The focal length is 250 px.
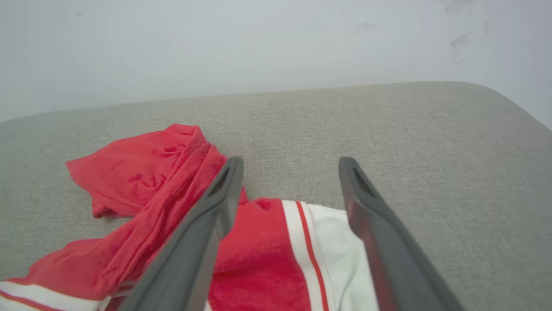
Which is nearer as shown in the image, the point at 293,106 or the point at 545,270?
the point at 545,270

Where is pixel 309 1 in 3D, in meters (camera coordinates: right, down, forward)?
(0.069, -0.324, 0.494)

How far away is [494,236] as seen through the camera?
0.191 m

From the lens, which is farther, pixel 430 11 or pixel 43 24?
pixel 43 24

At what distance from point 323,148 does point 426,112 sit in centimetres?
17.2

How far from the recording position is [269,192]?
252 mm

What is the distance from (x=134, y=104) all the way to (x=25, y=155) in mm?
188

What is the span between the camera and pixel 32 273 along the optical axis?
0.614 feet

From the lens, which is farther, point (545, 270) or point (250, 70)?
point (250, 70)

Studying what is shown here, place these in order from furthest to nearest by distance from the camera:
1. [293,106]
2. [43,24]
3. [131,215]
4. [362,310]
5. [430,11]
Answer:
[43,24] → [430,11] → [293,106] → [131,215] → [362,310]

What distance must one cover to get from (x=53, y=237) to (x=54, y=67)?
0.627 m

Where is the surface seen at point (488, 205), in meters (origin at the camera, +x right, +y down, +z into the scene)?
(0.199, 0.047, 0.213)

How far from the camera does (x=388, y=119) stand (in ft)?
1.079

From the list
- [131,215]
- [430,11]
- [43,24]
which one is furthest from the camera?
[43,24]

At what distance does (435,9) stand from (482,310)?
556 millimetres

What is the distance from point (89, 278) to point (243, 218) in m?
0.114

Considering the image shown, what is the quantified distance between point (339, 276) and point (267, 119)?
0.245 m

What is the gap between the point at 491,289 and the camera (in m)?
0.165

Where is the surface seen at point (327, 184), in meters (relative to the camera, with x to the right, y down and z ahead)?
(0.053, 0.030, 0.251)

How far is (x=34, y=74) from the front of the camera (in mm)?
664

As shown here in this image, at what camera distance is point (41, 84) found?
0.683 metres

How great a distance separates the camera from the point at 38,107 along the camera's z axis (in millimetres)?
734

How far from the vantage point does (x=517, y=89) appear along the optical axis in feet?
1.821
